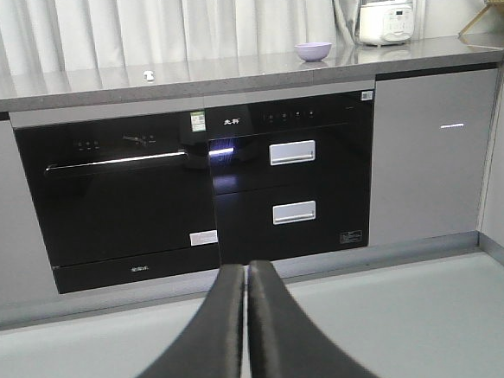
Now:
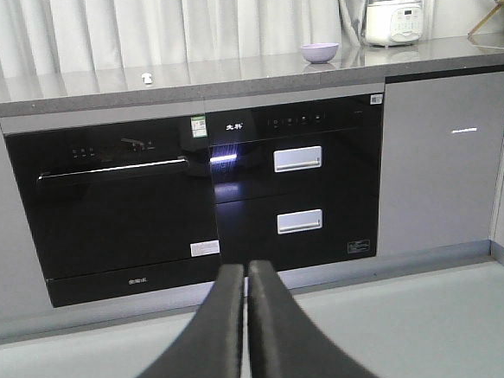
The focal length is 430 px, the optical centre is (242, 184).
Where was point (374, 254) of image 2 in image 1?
[366, 244]
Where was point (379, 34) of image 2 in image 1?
[372, 33]
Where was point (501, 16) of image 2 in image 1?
[491, 17]
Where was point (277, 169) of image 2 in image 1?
[272, 163]
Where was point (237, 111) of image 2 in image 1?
[234, 106]
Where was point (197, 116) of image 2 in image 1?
[196, 111]
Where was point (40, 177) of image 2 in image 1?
[47, 169]
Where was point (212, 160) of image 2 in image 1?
[210, 153]
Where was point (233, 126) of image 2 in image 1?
[231, 121]
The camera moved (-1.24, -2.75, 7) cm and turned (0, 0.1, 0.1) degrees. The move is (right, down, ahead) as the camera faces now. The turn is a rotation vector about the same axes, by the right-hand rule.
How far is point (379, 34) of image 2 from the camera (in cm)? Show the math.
Same point in image 1: (372, 33)
Lens distortion: small
With the camera's turn undone = (372, 33) rotated by (0, -0.1, -0.1) degrees = (371, 33)
Parallax in x = 371 - 379 = -8 px, too small to triangulate
Estimated depth ≈ 178.3 cm
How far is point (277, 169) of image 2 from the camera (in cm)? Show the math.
Same point in image 1: (272, 163)
Lens distortion: small
With the camera's turn undone = (272, 163) rotated by (0, -0.1, -0.1) degrees = (271, 163)
Parallax in x = 271 - 277 = -6 px, too small to triangulate
Estimated depth ≈ 143.8 cm
